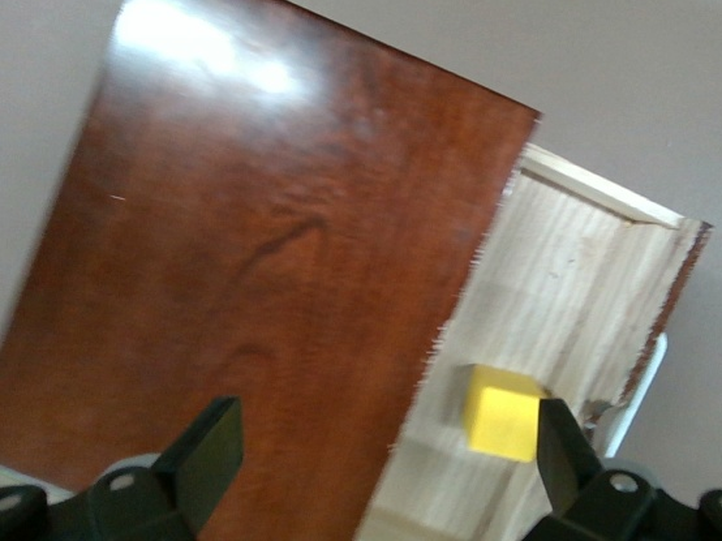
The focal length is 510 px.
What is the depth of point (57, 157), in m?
0.52
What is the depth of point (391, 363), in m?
0.32
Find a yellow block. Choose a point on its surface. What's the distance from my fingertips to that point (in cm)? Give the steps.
Where the fingertips would meet: at (389, 424), depth ≈ 16.4 cm
Yellow block: at (502, 400), depth ≈ 35.5 cm
Forward = object depth − fingertip depth = 35.5 − 16.4 = 19.1 cm
Right of the fingertips ≈ 6.8 cm
Down from the fingertips ≈ 5.6 cm
Straight-line distance = √(forward² + right² + down²) = √(19.1² + 6.8² + 5.6²) = 21.0 cm
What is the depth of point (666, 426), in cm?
53.3
